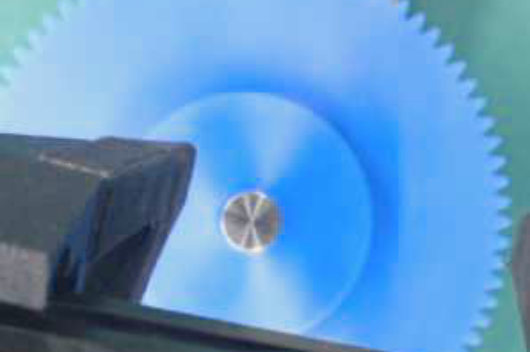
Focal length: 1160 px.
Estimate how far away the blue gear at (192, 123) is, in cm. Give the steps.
Real size ≈ 11.7 cm
Edges: (5, 87), (504, 183)
Size in pixels = √((504 - 5)² + (183 - 87)²) = 508 px
Distance from the camera = focal length · real size / size in pixels = 1160 · 11.7 / 508 = 26.7 cm
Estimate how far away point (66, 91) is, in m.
0.265
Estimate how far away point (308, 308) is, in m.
0.258
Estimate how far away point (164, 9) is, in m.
0.266
